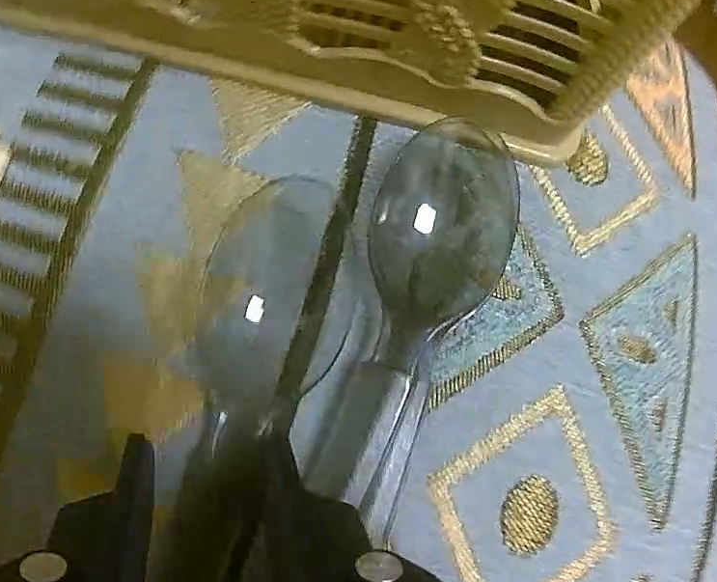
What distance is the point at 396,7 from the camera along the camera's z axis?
0.414ft

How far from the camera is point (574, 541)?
116 millimetres

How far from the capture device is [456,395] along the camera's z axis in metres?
0.122

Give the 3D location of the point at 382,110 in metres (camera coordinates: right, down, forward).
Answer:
(0.007, -0.043, 0.139)

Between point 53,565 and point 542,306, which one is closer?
point 53,565

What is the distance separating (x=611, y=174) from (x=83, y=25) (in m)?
0.144

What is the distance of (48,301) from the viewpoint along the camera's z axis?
112mm

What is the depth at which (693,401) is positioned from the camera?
130 millimetres

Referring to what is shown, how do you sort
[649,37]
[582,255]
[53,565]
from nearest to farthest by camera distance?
[53,565]
[649,37]
[582,255]

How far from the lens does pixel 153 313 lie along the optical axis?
11.6 cm

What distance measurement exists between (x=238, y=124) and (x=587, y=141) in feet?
0.299

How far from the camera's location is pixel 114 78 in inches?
5.08

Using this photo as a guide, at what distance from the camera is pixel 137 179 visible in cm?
12.3

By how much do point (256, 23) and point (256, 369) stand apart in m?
0.087

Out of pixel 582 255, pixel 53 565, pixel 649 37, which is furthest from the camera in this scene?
pixel 582 255

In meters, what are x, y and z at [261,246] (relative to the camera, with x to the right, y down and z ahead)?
(-0.020, -0.009, 0.124)

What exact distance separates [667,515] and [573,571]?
0.029 metres

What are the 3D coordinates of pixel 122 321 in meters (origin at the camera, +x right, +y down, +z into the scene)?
(-0.048, 0.006, 0.114)

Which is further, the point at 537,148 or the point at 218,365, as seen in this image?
the point at 537,148

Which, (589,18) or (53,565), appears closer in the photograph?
(53,565)

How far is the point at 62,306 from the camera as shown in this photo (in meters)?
0.112

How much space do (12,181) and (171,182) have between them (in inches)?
1.49
